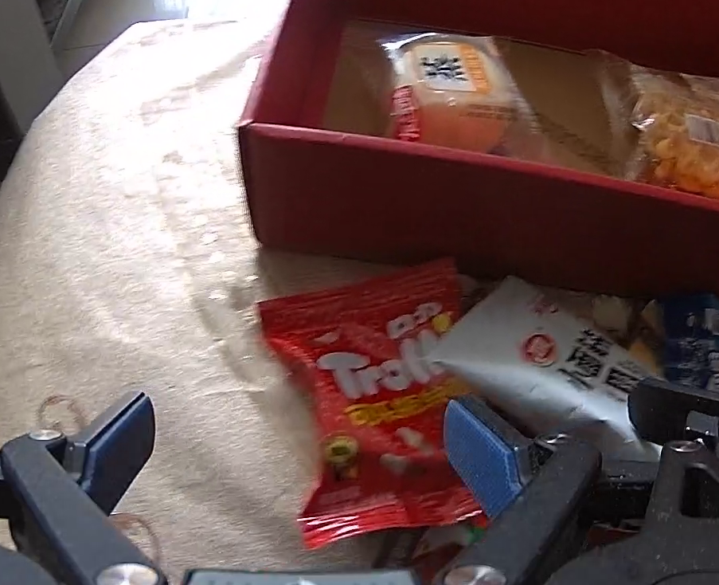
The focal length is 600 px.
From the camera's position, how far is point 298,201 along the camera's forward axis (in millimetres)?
211

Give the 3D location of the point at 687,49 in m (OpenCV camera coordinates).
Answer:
(0.206, -0.145, 0.303)

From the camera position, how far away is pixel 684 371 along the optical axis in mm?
215

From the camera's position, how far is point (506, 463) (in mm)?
106

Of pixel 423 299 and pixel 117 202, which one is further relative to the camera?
pixel 117 202

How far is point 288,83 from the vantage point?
229mm

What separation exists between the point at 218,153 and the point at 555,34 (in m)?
0.208

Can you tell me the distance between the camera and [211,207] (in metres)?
0.249

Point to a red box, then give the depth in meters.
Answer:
(533, 224), 0.206 meters

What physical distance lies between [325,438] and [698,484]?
0.118 meters

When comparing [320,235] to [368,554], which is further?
[320,235]

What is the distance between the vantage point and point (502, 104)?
233mm

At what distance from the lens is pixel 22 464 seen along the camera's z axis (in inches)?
3.21

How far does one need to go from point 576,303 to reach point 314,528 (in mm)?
143

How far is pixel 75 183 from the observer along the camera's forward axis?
0.251 m

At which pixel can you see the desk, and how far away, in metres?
[135, 224], 0.242 metres

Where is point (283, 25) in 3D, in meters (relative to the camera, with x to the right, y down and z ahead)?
(-0.028, -0.103, 0.212)

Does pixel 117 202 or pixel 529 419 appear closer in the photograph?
pixel 529 419

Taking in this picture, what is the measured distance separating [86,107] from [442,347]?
22.0 cm
